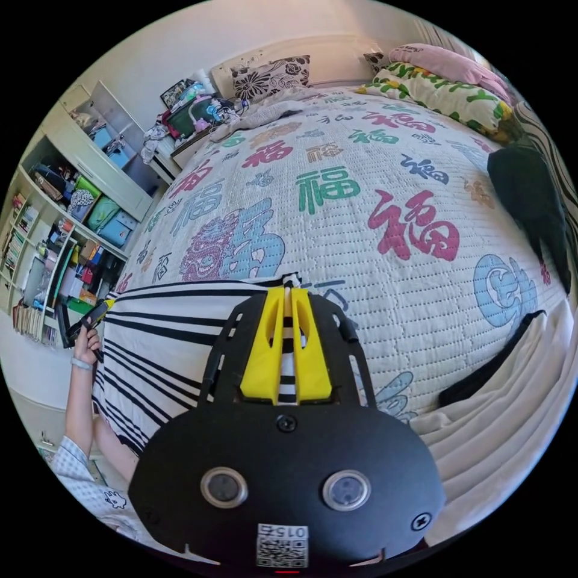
Comparing how far point (398,272) and point (351,240) are from the camera, the nearer is point (398,272).
The camera is separated from point (338,276) by 168 millimeters.
Weighing point (263,227) against point (411,403) for camera distance, the nearer is point (411,403).
